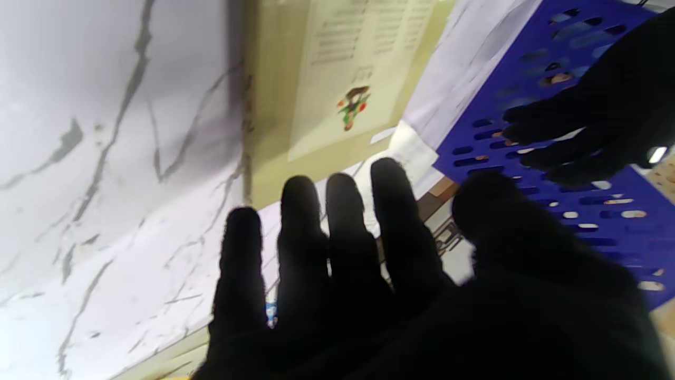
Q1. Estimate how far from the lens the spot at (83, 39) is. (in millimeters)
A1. about 82 mm

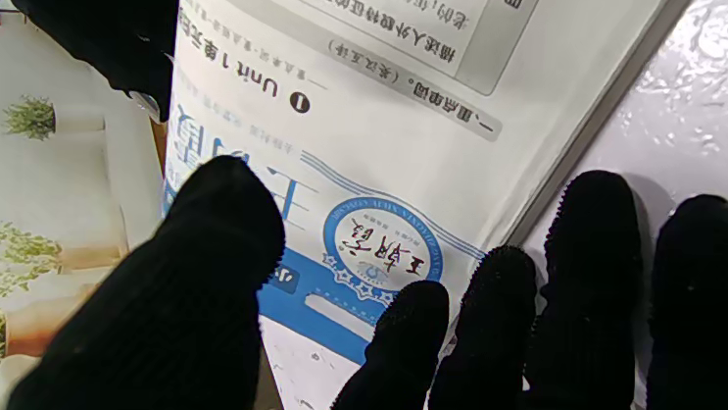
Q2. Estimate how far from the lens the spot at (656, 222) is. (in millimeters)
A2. about 107 mm

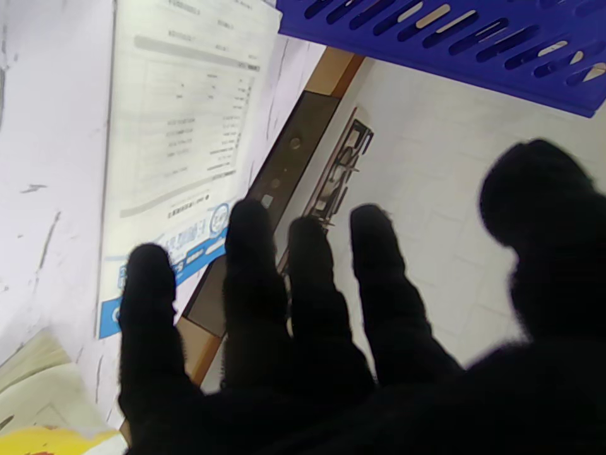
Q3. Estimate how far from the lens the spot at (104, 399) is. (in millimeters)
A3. about 362 mm

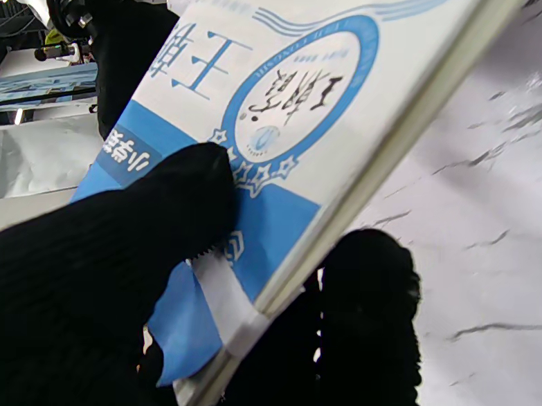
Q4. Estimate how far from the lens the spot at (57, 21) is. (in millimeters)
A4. about 222 mm

